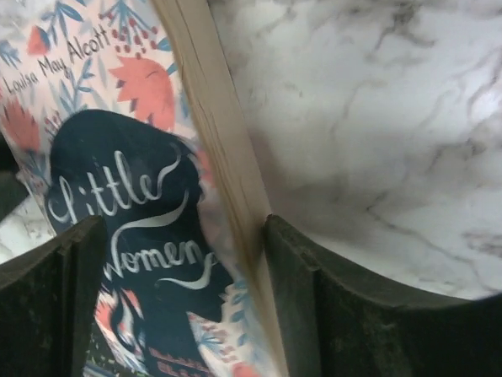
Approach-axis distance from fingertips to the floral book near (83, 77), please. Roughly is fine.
about 4 cm
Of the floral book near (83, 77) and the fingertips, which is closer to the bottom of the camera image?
the fingertips
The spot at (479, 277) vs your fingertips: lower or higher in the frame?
lower
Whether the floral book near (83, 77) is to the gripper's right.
no
